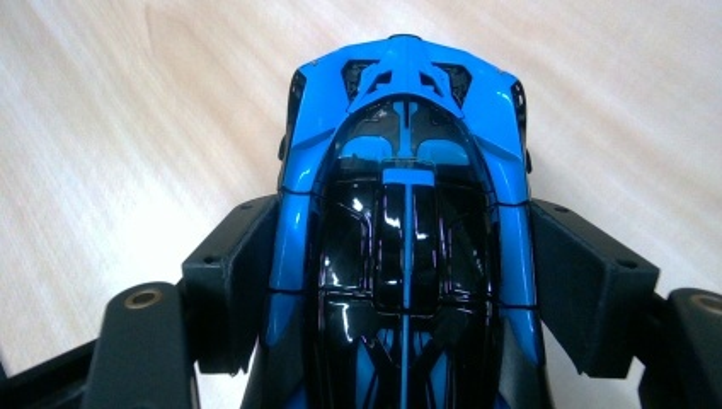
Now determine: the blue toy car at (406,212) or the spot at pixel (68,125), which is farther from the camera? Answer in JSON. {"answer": "spot at pixel (68,125)"}
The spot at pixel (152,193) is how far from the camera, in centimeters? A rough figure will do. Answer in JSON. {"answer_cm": 16}
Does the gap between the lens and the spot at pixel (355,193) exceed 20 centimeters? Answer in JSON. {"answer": false}
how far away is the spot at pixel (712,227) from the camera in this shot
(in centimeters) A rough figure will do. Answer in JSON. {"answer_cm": 14}
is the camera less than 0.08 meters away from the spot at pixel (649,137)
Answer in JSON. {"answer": false}
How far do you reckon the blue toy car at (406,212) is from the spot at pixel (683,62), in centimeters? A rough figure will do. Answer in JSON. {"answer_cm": 18}
